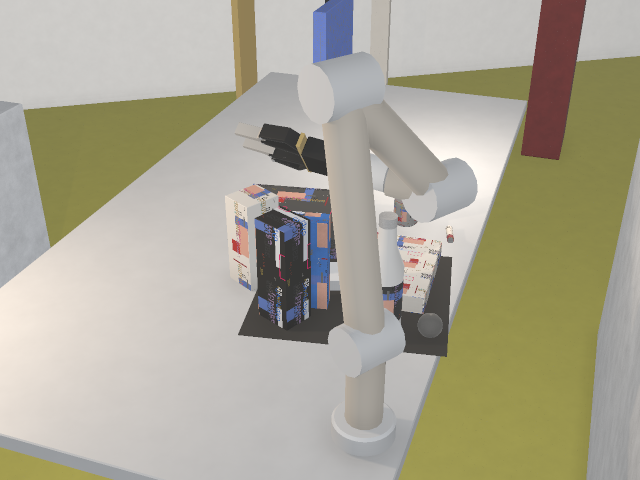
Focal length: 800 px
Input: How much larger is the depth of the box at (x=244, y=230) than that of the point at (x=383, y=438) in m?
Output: 0.32 metres
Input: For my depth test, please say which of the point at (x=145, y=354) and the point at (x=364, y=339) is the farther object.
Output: the point at (x=145, y=354)
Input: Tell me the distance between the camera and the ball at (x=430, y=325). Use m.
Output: 1.35 metres
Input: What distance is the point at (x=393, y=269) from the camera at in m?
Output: 1.29 metres
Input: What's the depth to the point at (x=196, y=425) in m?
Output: 1.19 metres
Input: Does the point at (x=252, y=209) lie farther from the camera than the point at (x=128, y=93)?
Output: no
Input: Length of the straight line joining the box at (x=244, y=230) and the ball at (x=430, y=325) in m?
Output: 0.37 metres
